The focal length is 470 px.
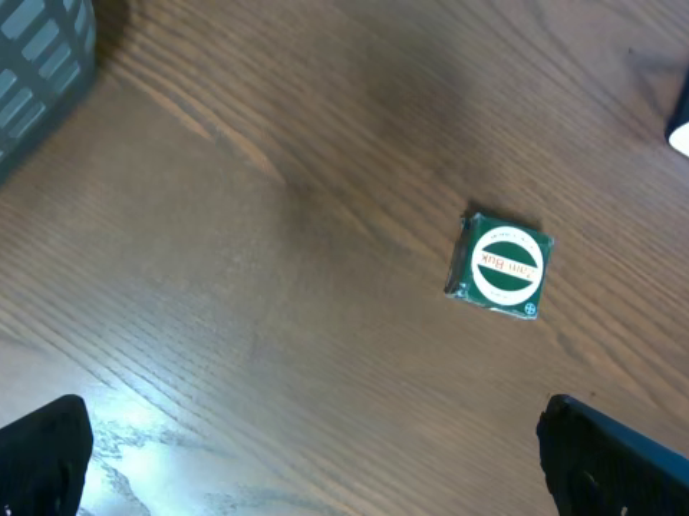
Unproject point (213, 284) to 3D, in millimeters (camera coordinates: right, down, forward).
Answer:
(-92, 19, 322)

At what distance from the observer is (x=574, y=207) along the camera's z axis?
0.388 metres

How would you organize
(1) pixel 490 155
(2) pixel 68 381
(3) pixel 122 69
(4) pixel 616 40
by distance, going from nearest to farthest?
1. (2) pixel 68 381
2. (3) pixel 122 69
3. (1) pixel 490 155
4. (4) pixel 616 40

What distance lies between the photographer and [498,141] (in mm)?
379

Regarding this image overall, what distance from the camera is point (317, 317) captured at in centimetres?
33.6

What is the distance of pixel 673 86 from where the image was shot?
0.418 meters

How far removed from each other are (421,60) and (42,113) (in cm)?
27.2

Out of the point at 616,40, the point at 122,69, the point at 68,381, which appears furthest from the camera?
the point at 616,40

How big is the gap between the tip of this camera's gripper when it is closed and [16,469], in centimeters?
5.1

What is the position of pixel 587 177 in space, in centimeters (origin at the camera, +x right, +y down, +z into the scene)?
(19.7, -6.6, 39.3)

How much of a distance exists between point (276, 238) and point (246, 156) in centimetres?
6.3

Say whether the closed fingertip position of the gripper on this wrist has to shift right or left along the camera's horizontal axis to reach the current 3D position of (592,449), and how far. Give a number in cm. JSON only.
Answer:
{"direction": "right", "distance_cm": 5.0}

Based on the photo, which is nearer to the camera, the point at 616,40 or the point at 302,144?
the point at 302,144

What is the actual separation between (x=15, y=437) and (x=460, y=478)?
13.28 inches

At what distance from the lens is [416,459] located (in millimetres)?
342

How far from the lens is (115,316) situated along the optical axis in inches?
12.04

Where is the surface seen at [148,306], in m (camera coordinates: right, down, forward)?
(-0.135, 0.033, 0.311)

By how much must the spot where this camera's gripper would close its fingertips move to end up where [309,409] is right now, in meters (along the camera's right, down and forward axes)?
(-0.017, 0.073, 0.234)

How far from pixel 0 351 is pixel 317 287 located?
21.6 cm

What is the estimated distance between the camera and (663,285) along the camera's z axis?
1.309ft

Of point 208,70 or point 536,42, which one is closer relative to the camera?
point 208,70

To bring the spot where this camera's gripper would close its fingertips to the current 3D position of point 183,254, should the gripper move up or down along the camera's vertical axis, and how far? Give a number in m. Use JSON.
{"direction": "up", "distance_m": 0.036}

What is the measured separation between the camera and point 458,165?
36.9 centimetres

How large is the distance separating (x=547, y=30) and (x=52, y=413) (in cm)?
44.3

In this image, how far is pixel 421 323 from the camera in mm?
352

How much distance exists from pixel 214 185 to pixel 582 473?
29.2 centimetres

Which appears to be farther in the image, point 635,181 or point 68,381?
point 635,181
